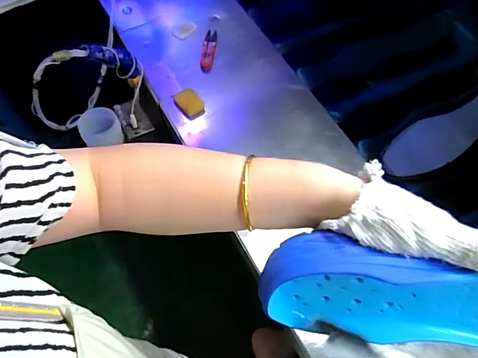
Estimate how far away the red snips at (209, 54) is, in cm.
75.5
